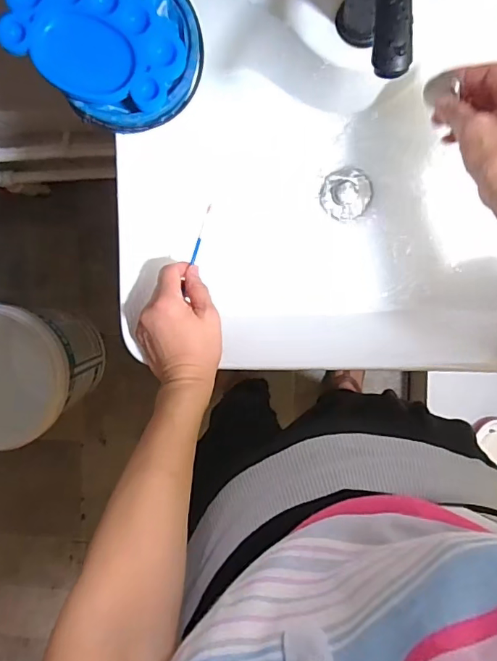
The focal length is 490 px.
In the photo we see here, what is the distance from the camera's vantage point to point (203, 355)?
45.5 centimetres

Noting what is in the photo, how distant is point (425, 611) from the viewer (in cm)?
22.2

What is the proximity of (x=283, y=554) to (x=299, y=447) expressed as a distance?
0.132 metres

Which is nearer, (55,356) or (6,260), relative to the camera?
(55,356)

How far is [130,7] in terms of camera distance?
0.398 meters

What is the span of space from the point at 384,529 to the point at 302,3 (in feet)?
1.449

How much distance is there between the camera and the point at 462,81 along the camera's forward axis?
1.398 feet

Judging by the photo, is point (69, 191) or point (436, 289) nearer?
point (436, 289)

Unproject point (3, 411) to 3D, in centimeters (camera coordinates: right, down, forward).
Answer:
(-65.3, 21.6, 129.2)

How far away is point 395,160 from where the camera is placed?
55.1 cm

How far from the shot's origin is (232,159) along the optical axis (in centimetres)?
54.6

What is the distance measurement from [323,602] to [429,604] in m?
0.060

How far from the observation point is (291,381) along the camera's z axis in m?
1.327

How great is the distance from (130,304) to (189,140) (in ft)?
0.628

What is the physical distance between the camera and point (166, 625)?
32.2 cm

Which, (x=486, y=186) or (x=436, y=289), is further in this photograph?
(x=436, y=289)

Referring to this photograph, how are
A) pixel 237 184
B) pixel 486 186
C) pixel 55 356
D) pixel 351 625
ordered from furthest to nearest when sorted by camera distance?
pixel 55 356 → pixel 237 184 → pixel 486 186 → pixel 351 625

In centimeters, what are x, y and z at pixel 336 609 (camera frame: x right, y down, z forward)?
(4.4, 14.0, 25.5)

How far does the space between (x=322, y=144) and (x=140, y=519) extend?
435 millimetres

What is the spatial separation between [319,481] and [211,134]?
1.241ft

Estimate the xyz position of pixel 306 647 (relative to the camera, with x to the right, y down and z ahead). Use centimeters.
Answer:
(2.7, 14.8, 23.7)

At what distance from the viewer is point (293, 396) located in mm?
1328

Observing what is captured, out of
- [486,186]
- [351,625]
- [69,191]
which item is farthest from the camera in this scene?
[69,191]
